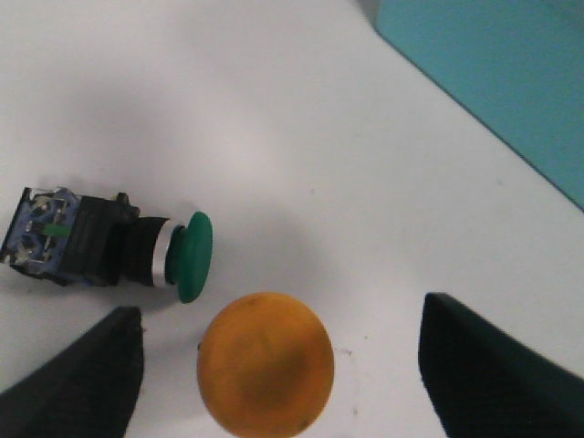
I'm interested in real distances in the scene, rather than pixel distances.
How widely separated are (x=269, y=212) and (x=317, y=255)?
0.033m

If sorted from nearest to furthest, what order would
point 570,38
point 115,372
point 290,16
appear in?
point 115,372
point 570,38
point 290,16

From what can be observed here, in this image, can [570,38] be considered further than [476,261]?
No

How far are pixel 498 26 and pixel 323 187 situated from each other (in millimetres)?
109

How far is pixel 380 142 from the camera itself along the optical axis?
0.806 feet

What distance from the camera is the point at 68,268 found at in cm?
17.0

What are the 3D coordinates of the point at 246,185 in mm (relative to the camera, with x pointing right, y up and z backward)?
(-24, 7, -231)

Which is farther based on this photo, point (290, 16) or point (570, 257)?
point (290, 16)

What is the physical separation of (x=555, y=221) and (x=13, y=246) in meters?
0.256

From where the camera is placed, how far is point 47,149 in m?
0.229

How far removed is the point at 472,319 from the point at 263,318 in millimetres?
65

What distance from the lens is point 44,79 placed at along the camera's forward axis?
0.241 meters

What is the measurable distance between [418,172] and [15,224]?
0.190 m

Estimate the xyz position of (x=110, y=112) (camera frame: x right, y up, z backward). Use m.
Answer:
(-0.096, 0.046, -0.238)

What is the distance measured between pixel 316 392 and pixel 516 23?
0.171 meters

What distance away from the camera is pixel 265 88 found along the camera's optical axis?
25.0cm

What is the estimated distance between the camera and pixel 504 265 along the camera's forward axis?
9.03 inches

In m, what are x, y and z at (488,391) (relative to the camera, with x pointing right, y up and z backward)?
(0.034, -0.034, -0.079)

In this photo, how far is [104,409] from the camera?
8.4cm

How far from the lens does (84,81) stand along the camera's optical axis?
0.242 meters

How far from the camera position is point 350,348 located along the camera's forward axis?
0.687 feet

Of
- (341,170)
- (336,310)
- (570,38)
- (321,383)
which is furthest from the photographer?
(341,170)

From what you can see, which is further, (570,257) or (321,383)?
(570,257)
